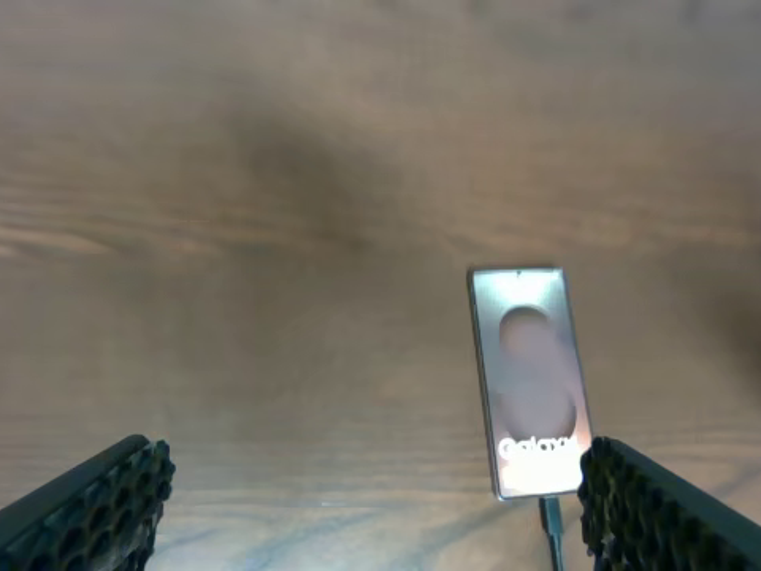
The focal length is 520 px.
Operator: If I'm looking through this camera, how far away is the phone near (536, 414)?
[1] 0.37 m [2] 0.22 m
Robot: [1] 0.37 m
